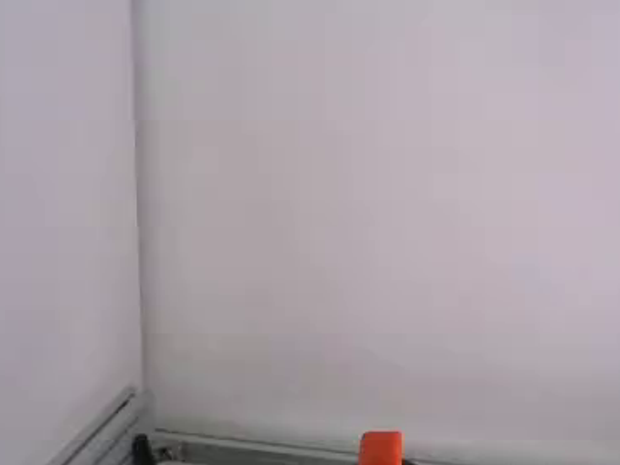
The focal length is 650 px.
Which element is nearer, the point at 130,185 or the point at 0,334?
the point at 0,334

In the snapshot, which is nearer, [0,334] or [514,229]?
[0,334]

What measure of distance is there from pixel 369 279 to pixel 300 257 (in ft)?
0.343

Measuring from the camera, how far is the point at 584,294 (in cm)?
88.0

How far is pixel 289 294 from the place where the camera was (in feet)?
3.198

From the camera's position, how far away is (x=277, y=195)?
95.1cm

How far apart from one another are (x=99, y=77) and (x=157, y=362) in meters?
0.435

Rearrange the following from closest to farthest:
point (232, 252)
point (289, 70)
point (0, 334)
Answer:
point (0, 334) → point (289, 70) → point (232, 252)

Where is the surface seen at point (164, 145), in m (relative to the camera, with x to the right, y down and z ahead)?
(-0.204, -0.121, 0.972)

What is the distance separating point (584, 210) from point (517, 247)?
10.3cm

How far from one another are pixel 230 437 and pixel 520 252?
53.8 centimetres

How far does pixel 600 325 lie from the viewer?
884 millimetres

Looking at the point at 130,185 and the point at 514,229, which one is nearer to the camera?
the point at 514,229

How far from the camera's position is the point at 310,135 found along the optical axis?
924 millimetres

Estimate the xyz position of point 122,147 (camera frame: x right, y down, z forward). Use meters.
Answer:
(-0.251, -0.113, 0.934)

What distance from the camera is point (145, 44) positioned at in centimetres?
94.9

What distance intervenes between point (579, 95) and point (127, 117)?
0.609 metres

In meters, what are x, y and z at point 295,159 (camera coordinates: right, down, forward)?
(-0.018, -0.102, 0.935)

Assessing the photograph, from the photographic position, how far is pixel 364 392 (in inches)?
38.58

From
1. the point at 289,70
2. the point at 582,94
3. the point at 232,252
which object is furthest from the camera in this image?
the point at 232,252

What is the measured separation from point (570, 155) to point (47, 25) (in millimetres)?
645

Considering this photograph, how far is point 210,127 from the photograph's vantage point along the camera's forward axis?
95.2cm

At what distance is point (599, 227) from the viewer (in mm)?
861
